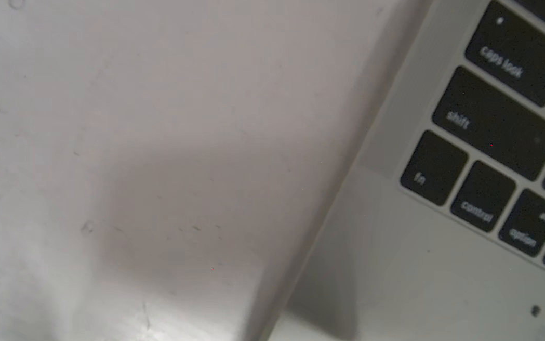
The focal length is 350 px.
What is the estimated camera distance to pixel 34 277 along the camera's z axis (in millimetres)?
91

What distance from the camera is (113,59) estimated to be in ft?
0.29

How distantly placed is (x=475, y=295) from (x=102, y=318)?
12.0 centimetres

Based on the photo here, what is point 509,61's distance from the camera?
0.12 m

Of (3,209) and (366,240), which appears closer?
(3,209)

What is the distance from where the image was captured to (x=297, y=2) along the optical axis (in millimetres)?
101

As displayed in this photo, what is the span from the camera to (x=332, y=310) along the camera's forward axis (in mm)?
115

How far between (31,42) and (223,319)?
0.303 ft

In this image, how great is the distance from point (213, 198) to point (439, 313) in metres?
0.08

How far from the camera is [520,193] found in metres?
0.12

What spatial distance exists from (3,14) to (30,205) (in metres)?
0.05

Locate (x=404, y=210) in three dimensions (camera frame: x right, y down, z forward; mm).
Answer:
(39, 12, 115)

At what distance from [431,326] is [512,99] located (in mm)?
70

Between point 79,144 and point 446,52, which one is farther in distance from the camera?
point 446,52

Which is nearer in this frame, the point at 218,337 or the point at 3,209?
the point at 3,209

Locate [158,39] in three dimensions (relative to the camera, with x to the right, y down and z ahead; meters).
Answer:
(-0.031, -0.033, 0.093)

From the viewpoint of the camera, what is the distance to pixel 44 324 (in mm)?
93

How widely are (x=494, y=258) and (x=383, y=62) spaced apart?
7.0 centimetres

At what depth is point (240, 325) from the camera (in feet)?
0.36

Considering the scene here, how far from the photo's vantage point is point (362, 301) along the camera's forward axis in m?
0.12

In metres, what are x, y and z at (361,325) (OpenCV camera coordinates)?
(0.028, 0.047, 0.118)
